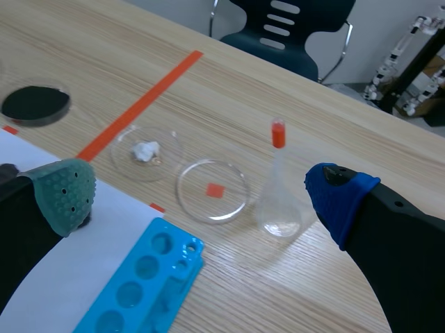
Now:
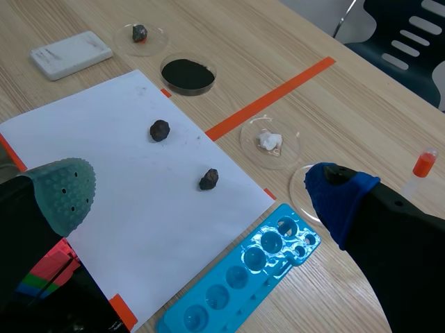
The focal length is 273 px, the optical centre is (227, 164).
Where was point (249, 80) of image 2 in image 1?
[113, 92]
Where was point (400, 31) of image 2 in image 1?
[267, 15]
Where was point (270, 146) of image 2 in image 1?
[146, 157]
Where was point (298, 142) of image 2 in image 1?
[179, 144]
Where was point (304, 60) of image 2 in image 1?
[171, 59]
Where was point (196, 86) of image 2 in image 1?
[48, 113]
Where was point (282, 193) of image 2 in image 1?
[171, 202]
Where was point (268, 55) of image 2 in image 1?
[130, 61]
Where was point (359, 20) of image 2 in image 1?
[230, 12]
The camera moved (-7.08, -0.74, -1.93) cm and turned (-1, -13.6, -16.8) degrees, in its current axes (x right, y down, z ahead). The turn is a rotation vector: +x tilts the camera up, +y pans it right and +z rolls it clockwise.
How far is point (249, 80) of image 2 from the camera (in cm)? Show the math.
Match in image 1: (113, 92)
Lens distortion: small
With the camera's turn undone = (113, 92) rotated by (1, 13.6, 16.8) degrees = (207, 72)
Parallax in x = 207 - 249 = -42 px
Pixels from centre = 207 - 227 = -20 px
Depth = (focal length × move right - pixels from centre × move ahead) / parallax = (273 × (-7.08) - (-20) × (-1.93)) / (-42) = (-1932.84 - 38.6) / (-42) = -1971.44 / (-42) = 46.9 cm
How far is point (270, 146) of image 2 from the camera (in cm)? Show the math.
Match in image 1: (146, 157)
Lens distortion: small
With the camera's turn undone = (146, 157) rotated by (1, 13.6, 16.8) degrees = (218, 140)
Parallax in x = 218 - 270 = -52 px
Pixels from centre = 218 - 227 = -9 px
Depth = (focal length × move right - pixels from centre × move ahead) / parallax = (273 × (-7.08) - (-9) × (-1.93)) / (-52) = (-1932.84 - 17.37) / (-52) = -1950.21 / (-52) = 37.5 cm
